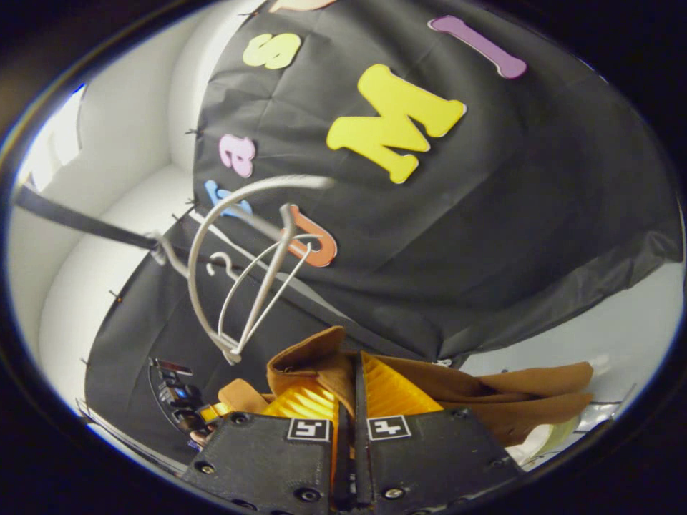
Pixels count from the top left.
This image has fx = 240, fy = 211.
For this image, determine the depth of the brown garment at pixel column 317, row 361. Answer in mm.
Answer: The camera sees the brown garment at pixel column 317, row 361 at a depth of 125 mm.
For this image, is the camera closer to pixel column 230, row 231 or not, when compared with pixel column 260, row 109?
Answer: No.
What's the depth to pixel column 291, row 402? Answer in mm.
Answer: From the lens, pixel column 291, row 402 is about 86 mm away.
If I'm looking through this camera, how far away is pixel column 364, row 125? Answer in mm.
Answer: In camera coordinates, pixel column 364, row 125 has a depth of 552 mm.
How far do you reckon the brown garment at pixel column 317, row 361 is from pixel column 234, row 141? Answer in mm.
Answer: The brown garment at pixel column 317, row 361 and pixel column 234, row 141 sit about 941 mm from each other.
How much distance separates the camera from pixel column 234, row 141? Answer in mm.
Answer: Pixel column 234, row 141 is at a depth of 727 mm.
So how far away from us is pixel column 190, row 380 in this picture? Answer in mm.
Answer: Relative to the camera, pixel column 190, row 380 sits at a depth of 801 mm.
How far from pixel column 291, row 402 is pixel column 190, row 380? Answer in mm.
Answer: The direct distance between pixel column 190, row 380 and pixel column 291, row 402 works out to 1202 mm.
